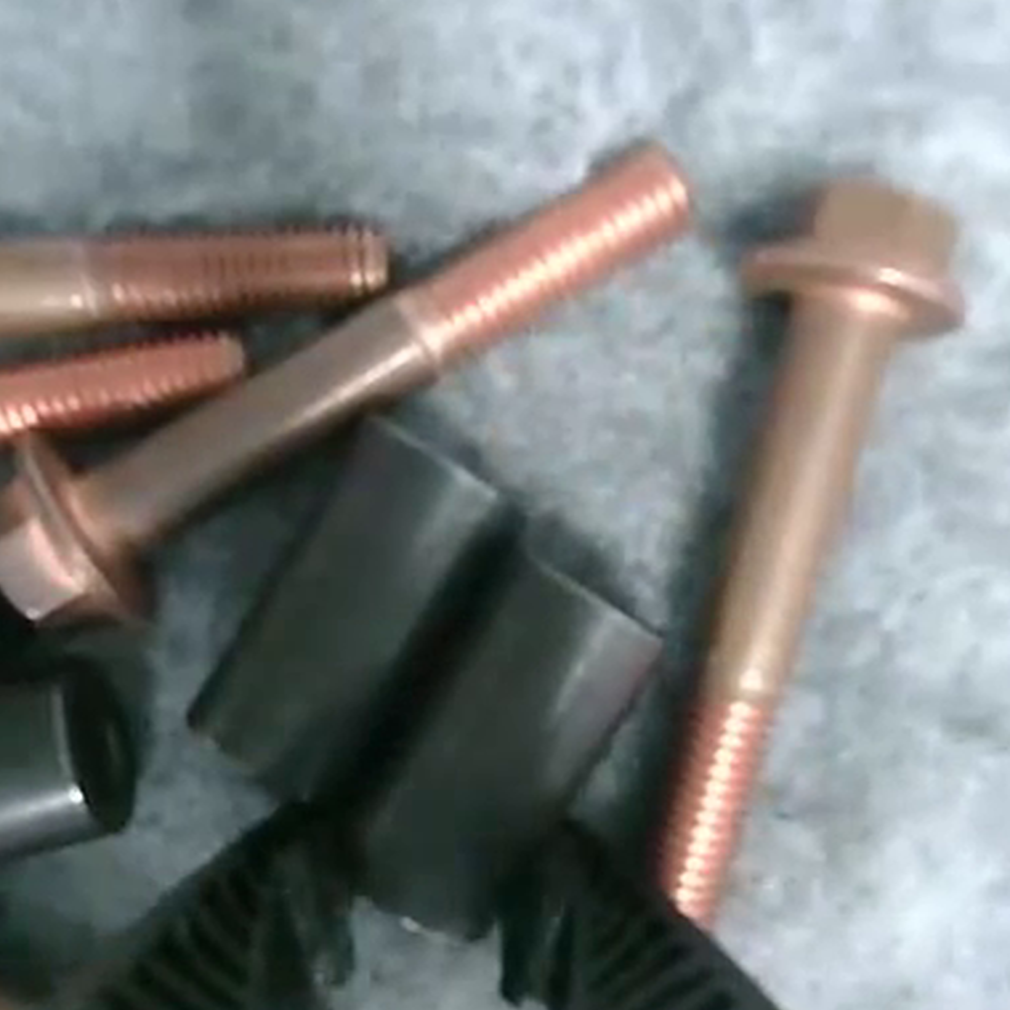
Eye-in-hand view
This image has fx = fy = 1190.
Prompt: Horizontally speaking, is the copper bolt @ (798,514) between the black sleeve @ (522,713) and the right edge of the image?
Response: Yes

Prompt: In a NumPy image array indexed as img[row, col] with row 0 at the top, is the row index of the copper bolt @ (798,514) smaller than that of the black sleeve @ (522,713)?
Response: Yes

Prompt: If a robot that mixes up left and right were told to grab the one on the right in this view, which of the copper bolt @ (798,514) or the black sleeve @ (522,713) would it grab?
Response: The black sleeve

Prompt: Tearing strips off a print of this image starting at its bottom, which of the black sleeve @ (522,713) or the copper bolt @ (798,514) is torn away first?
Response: The black sleeve

